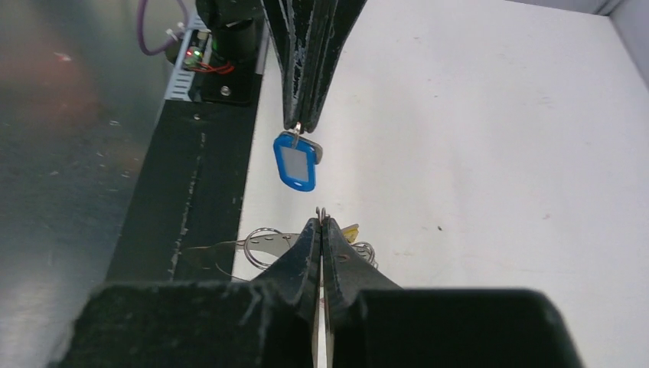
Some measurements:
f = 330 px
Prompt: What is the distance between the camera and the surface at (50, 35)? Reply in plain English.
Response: Maybe 472 mm.

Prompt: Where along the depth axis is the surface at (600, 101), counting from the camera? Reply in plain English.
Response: The surface at (600, 101) sits about 569 mm away.

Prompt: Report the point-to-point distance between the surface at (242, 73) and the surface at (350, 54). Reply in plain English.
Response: It comes to 177 mm.

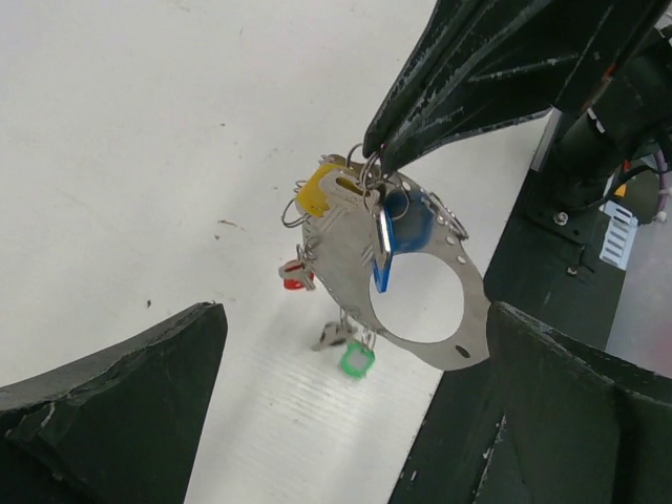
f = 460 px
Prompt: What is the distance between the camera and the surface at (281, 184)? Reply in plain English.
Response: Maybe 441 mm.

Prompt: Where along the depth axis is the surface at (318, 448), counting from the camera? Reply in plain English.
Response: The surface at (318, 448) sits about 359 mm away.

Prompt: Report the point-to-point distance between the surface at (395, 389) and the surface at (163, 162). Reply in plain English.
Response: It comes to 297 mm.

